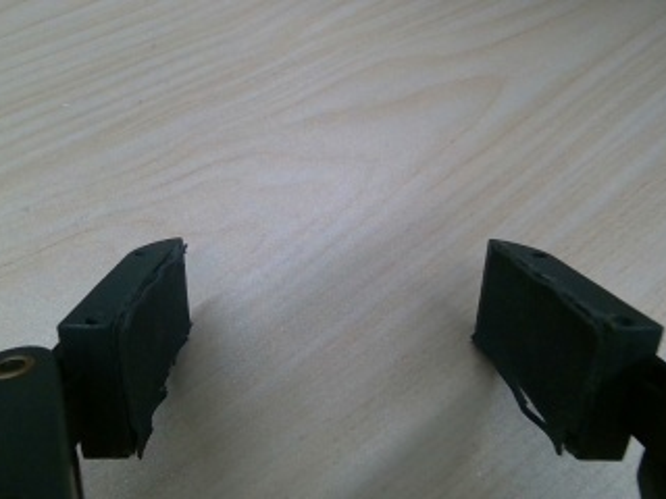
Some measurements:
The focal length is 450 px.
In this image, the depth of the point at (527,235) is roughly 12.4 centimeters.
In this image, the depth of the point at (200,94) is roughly 14.1 centimeters.
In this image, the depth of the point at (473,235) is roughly 12.3 centimeters.
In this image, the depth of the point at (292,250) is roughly 11.7 centimeters.
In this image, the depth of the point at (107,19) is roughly 15.6 centimeters.
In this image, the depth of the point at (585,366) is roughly 6.5 centimeters.
